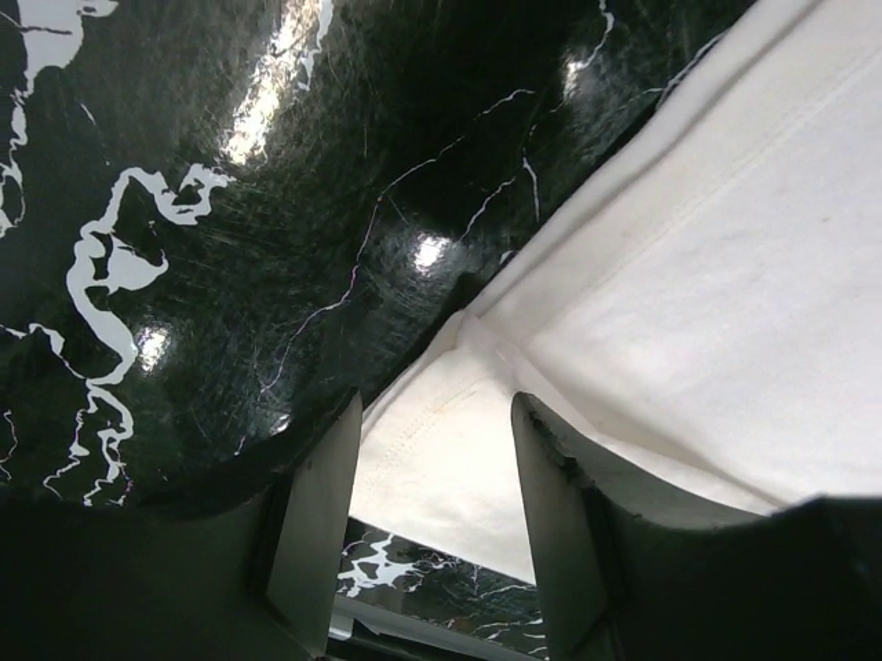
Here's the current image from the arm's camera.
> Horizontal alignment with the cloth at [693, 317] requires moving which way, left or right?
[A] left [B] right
[B]
